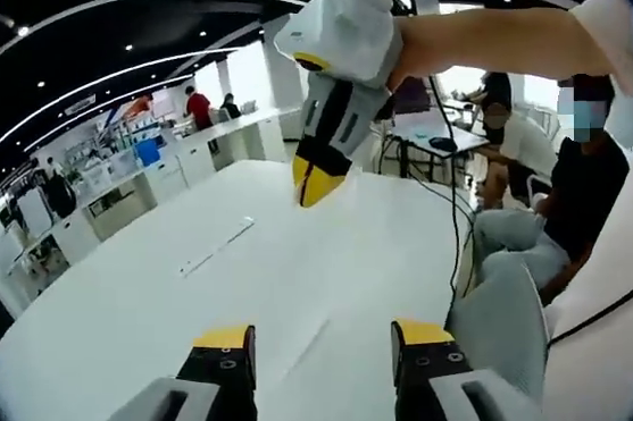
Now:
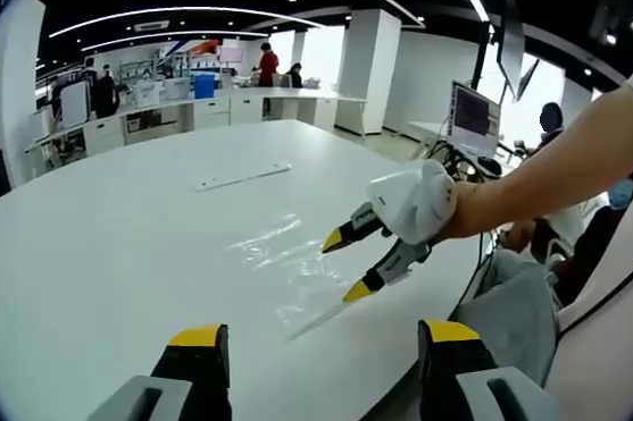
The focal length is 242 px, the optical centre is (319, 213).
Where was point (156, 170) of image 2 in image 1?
[135, 268]
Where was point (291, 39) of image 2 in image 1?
[215, 70]
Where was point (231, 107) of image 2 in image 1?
[181, 163]
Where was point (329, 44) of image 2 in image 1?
[251, 63]
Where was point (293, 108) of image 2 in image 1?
[239, 139]
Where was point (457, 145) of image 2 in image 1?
[405, 134]
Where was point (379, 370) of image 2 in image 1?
[396, 393]
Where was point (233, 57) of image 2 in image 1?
[166, 108]
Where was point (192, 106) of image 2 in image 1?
[144, 175]
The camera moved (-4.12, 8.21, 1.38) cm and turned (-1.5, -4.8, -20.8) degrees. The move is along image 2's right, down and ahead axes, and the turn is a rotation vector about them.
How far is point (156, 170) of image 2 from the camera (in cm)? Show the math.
Match in image 1: (135, 268)
Lens distortion: too large to triangulate
Depth: about 60.8 cm
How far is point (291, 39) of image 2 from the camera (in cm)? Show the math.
Match in image 1: (215, 70)
Lens distortion: too large to triangulate
Depth: about 525.7 cm
